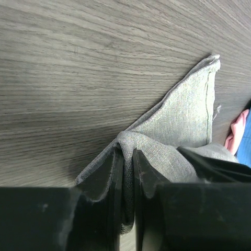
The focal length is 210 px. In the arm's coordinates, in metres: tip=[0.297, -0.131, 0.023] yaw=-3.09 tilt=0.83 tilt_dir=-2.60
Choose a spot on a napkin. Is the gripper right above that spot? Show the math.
Napkin: at (188, 112)
Spot straight below the gripper: (114, 143)
Error right in the picture ≈ 0.095 m
Error up in the picture ≈ -0.003 m
Picture right, in the arm's axes = (cos(yaw), sin(yaw)) = (cos(-3.09), sin(-3.09)) = (-0.999, -0.052)
Picture up, in the arm's axes = (-sin(yaw), cos(yaw)) = (0.052, -0.999)
Move = error right · picture right + error up · picture up = 0.095 · (-0.999, -0.052) + (-0.003) · (0.052, -0.999) = (-0.095, -0.002) m
Target = tip + move = (0.297, -0.131) + (-0.095, -0.002) = (0.202, -0.133) m
Distance to move = √((-0.095)² + (-0.002)²) = 0.095 m
Lined up (within 0.02 m)? 0.095 ≥ 0.02, so no
